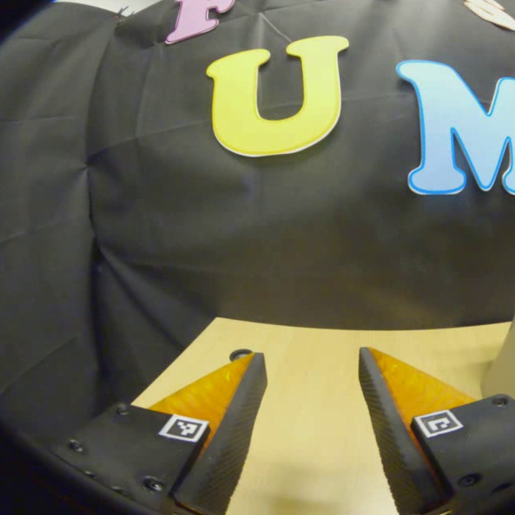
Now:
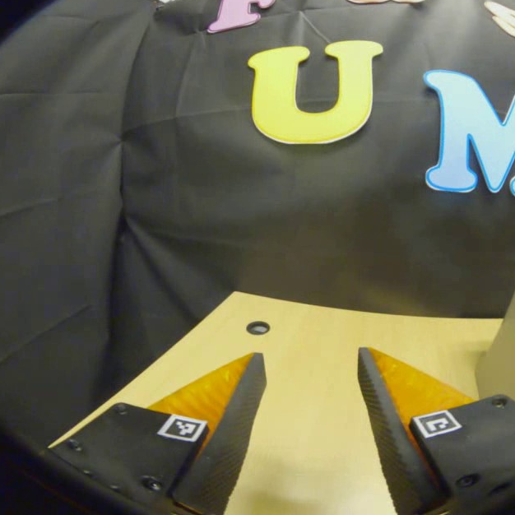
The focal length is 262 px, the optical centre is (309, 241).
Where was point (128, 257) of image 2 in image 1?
[107, 287]
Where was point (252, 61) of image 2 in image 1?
[210, 69]
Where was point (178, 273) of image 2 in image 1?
[158, 301]
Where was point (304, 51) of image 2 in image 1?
[265, 53]
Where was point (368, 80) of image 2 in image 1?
[335, 78]
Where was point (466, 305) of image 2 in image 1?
[465, 313]
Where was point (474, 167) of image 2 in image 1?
[461, 164]
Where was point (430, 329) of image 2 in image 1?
[429, 343]
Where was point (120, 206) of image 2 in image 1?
[92, 235]
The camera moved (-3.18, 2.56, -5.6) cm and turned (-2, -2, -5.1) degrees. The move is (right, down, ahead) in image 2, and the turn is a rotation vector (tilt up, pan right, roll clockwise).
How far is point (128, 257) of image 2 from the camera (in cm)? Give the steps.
In image 1: (107, 287)
Lens distortion: too large to triangulate
Estimated depth ~ 80.9 cm
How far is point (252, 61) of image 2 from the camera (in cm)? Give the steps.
In image 1: (210, 69)
Lens distortion: too large to triangulate
Estimated depth ~ 53.4 cm
